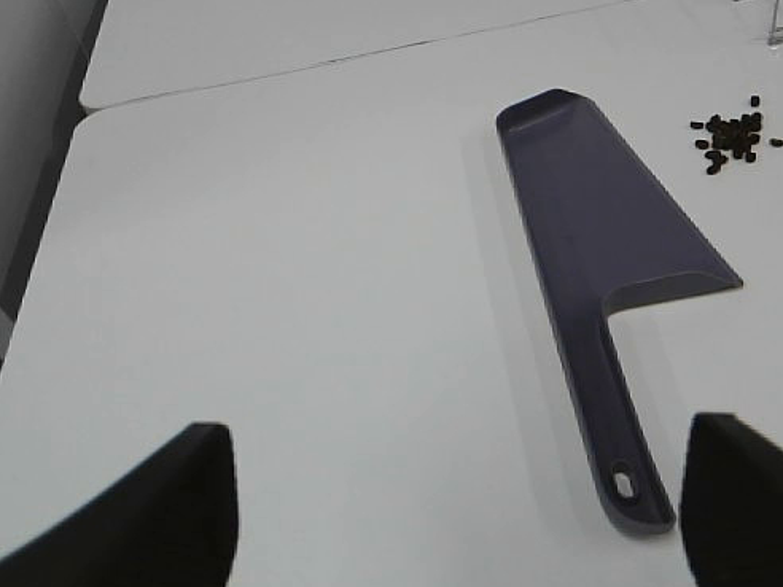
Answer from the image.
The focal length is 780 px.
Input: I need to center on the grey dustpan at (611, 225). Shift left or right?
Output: Right.
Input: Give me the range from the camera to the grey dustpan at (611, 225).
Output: ~0.484 m.
